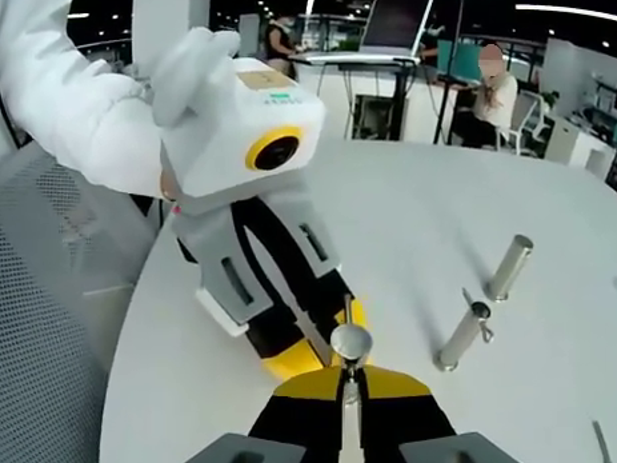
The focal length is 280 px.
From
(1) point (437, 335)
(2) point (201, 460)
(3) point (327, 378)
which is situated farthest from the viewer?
(1) point (437, 335)

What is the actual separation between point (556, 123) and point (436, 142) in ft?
6.807

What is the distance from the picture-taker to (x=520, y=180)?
43.5cm

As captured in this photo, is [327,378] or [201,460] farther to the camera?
[327,378]

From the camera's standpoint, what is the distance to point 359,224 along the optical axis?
302mm

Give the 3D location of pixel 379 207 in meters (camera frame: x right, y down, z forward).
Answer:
(0.084, -0.029, 0.332)

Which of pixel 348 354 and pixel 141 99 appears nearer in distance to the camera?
pixel 348 354

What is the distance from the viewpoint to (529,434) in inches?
4.28

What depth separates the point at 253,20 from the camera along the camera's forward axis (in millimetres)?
4046

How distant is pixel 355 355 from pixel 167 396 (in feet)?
0.428

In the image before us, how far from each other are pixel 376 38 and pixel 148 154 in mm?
778

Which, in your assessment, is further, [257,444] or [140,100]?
[140,100]

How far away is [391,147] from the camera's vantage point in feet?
1.659

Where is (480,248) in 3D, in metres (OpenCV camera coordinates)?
(0.187, 0.018, 0.270)

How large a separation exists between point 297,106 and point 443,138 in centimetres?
223.9

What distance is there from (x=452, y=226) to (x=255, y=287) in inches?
10.15

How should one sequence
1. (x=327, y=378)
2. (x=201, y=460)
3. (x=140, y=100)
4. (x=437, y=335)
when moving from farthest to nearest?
(x=437, y=335)
(x=140, y=100)
(x=327, y=378)
(x=201, y=460)

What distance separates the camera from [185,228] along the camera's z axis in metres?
0.133

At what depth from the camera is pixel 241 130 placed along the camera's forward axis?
0.102 metres

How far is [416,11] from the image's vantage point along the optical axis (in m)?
0.481

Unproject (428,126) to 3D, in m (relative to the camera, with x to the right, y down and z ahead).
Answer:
(0.867, -0.790, 1.867)

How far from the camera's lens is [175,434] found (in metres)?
0.128

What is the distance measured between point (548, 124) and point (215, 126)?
3.798m
